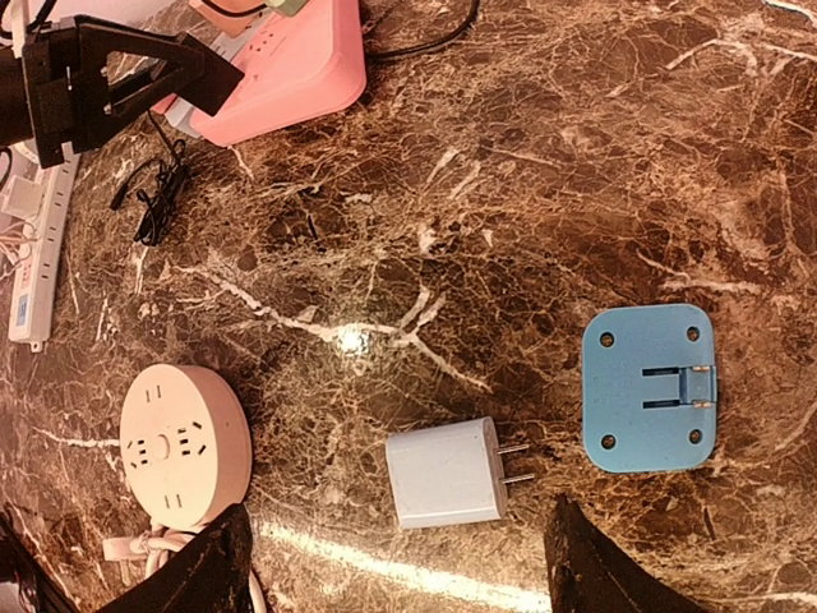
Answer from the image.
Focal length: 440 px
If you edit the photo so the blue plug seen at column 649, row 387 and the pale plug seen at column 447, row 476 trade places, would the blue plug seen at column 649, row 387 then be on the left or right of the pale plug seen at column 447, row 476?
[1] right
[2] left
[2]
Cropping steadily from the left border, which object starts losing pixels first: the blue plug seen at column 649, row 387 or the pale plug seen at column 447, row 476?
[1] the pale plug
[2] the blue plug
[1]
